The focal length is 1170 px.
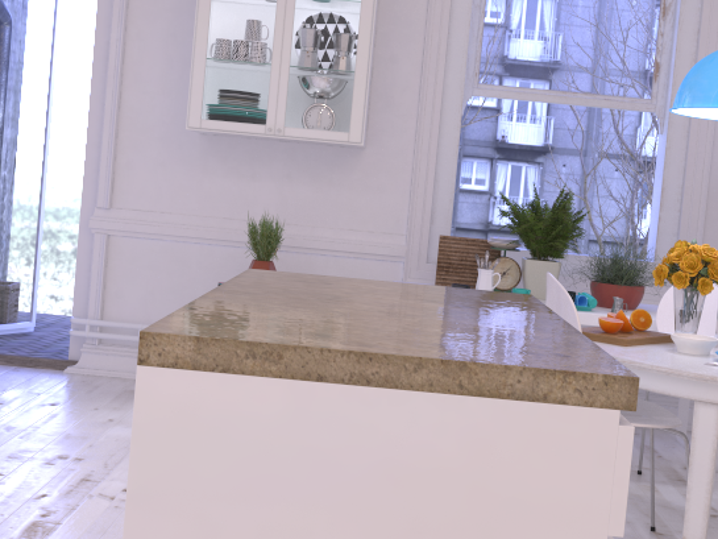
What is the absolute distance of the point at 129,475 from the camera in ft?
5.07

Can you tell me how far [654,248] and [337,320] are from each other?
14.0ft

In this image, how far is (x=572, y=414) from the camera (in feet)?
4.99

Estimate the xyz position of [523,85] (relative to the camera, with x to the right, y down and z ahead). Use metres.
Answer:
(0.83, -0.93, 5.86)

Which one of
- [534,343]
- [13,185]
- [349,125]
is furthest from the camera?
[13,185]

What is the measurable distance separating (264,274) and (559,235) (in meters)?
2.85

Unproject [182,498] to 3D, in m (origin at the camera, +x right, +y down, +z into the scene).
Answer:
(-0.23, 0.30, 1.54)

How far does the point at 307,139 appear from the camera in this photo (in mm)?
5375

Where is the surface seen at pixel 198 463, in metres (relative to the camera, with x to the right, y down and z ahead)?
(-0.21, 0.25, 1.54)

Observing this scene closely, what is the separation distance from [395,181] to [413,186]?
0.30 ft

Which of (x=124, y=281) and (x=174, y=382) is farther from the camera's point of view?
(x=124, y=281)

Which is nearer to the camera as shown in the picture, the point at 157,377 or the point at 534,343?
the point at 157,377

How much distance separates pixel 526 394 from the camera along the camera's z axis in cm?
152

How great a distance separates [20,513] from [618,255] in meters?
2.85

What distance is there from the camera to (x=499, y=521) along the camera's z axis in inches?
60.4

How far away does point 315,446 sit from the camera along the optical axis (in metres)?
1.53

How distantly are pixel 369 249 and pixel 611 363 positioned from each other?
415 centimetres

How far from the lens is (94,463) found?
163 inches

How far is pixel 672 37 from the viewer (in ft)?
19.0

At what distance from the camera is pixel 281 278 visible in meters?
2.50

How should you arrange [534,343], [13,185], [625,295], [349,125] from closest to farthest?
[534,343] → [625,295] → [349,125] → [13,185]

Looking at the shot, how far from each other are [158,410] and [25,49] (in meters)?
5.48

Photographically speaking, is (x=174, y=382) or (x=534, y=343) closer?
(x=174, y=382)
